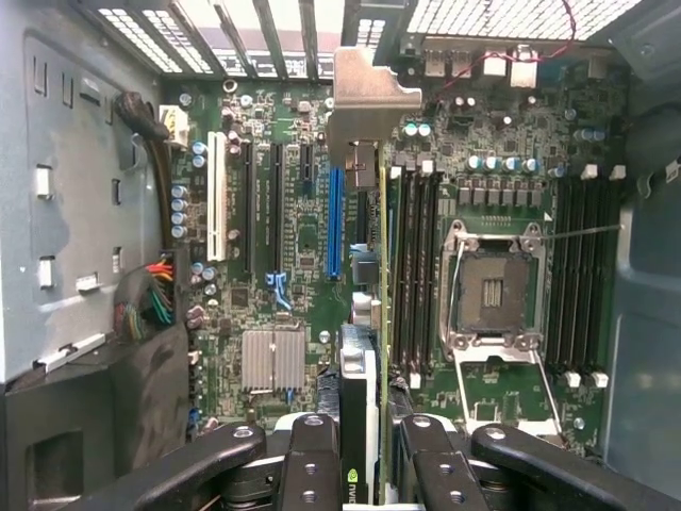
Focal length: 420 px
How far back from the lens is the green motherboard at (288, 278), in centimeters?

About 30.0 centimeters.

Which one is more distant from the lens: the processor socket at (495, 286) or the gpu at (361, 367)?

The more distant is the processor socket.

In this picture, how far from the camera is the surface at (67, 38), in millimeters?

Roughly 187 millimeters.

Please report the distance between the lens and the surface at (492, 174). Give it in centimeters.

It's 29.7 centimeters away.

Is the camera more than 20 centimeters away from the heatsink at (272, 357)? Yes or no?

Yes.

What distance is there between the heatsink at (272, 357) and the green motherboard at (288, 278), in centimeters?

~5.8 centimeters

